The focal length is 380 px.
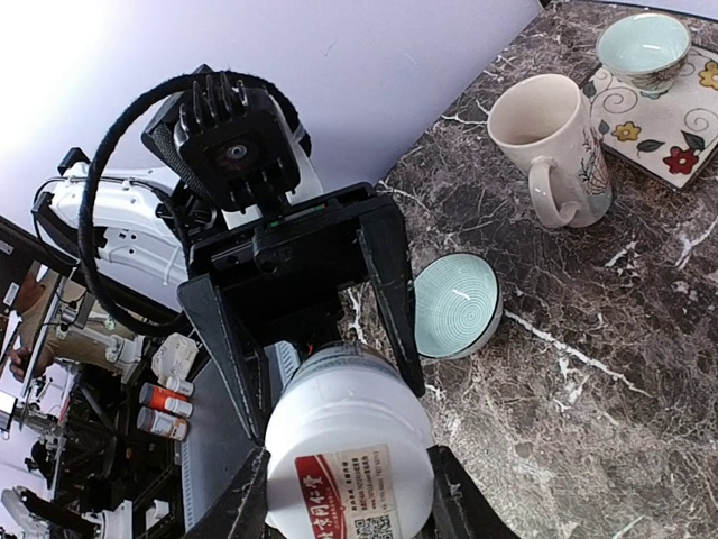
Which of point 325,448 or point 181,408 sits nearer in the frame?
point 325,448

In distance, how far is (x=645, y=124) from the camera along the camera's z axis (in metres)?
0.319

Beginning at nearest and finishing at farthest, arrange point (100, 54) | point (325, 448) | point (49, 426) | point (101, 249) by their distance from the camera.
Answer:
point (325, 448), point (101, 249), point (100, 54), point (49, 426)

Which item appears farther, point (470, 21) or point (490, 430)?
point (470, 21)

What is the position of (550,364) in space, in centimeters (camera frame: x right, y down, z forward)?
(18.5, 8.6, 31.4)

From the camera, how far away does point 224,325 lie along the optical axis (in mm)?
156

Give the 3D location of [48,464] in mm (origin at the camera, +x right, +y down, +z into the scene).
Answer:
(-2530, 1632, 2270)

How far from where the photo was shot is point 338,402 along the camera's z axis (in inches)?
3.40

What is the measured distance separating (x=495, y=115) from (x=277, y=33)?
397 millimetres

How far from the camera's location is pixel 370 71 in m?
0.600

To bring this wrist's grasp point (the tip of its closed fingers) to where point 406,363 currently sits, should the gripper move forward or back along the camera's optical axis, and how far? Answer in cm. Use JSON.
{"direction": "forward", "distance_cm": 5.1}

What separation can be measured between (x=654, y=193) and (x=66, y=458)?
11.760ft

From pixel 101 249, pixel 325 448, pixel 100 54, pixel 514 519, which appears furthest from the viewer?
pixel 100 54

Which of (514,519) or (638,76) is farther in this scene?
(638,76)

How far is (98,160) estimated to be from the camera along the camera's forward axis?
127 millimetres

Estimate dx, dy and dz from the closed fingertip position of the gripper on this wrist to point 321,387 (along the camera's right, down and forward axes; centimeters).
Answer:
(-0.7, -2.2, 0.2)

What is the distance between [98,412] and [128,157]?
3465 mm

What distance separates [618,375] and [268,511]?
0.310 m

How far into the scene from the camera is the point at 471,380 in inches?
14.45

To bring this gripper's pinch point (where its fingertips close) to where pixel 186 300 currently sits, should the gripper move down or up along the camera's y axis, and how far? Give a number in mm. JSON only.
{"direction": "up", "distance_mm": 39}

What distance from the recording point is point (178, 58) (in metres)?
0.498

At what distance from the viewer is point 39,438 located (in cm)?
224.5

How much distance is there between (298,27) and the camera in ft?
1.731

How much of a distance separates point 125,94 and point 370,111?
16.53 inches

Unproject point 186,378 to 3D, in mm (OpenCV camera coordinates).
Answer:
(-396, 265, 860)

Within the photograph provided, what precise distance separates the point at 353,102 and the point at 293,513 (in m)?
0.648

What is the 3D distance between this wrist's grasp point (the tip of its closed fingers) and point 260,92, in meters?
0.115
